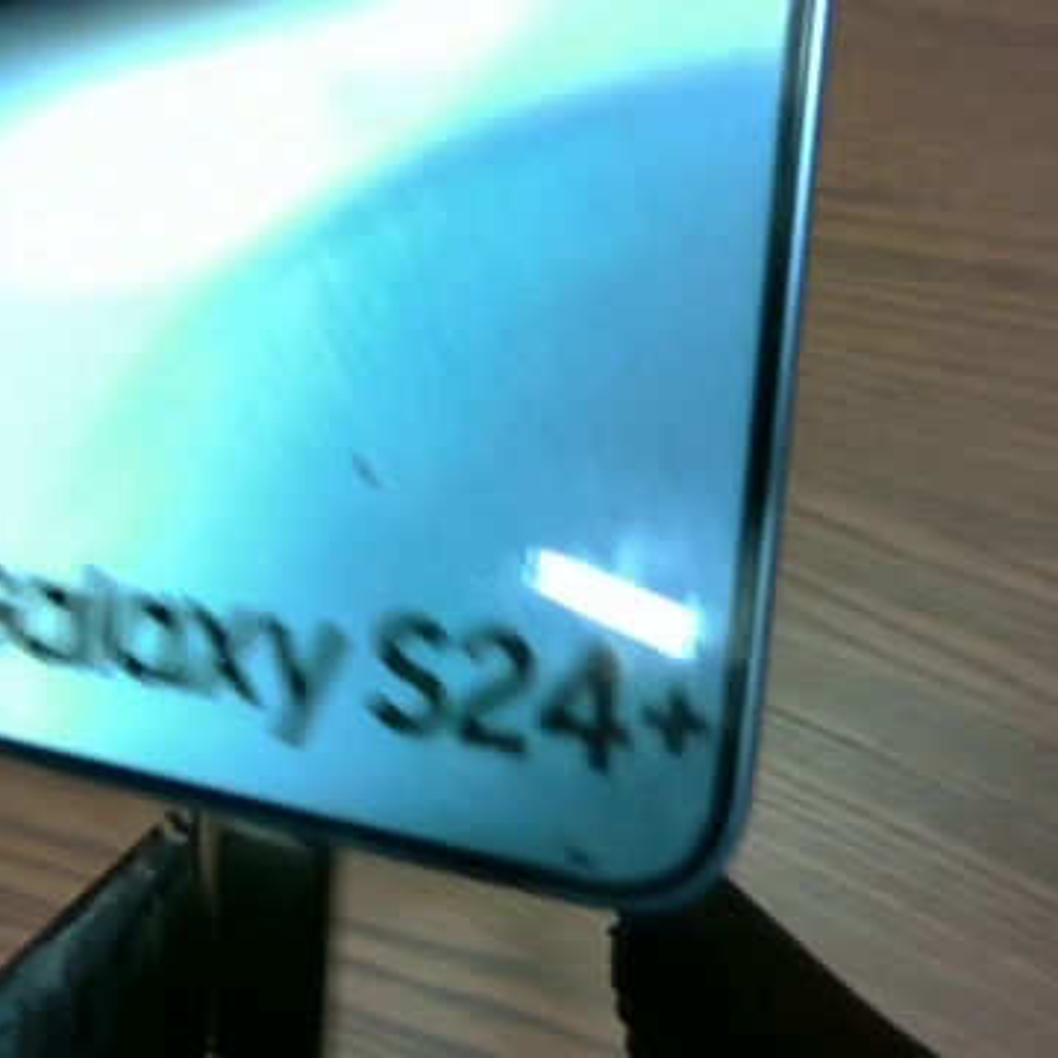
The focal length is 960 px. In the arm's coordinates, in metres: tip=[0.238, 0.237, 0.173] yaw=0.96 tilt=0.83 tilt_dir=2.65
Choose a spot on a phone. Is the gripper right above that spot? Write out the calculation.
Phone: pixel (371, 245)
Where the gripper would land: (436, 874)
Error right in the picture ≈ 0.002 m
Error up in the picture ≈ 0.039 m
Picture right, in the arm's axes = (cos(yaw), sin(yaw)) = (cos(0.96), sin(0.96)) = (0.574, 0.819)
Picture up, in the arm's axes = (-sin(yaw), cos(yaw)) = (-0.819, 0.574)
Move = error right * picture right + error up * picture up = 0.002 * (0.574, 0.819) + 0.039 * (-0.819, 0.574) = (-0.031, 0.024) m
Goal = tip + move = (0.238, 0.237) + (-0.031, 0.024) = (0.207, 0.261) m
Length of the move = sqrt((-0.031)^2 + 0.024^2) = 0.039 m
Lined up (within 0.02 m)? 0.039 >= 0.02, so no
